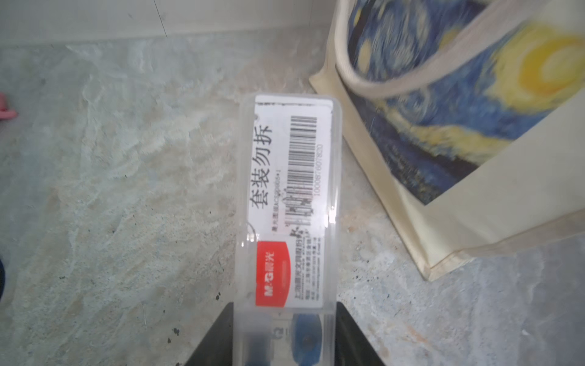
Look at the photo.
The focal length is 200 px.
pixel x=147, y=227 depth estimate: 9.4 inches
pixel x=243, y=311 camera distance: 3.6 inches
Distance (pixel x=243, y=311, pixel x=384, y=177): 8.8 inches
Euclidean pixel x=147, y=227–pixel x=152, y=201: 1.2 inches
far object pixel x=160, y=40 vs pixel x=293, y=17: pixel x=293, y=17
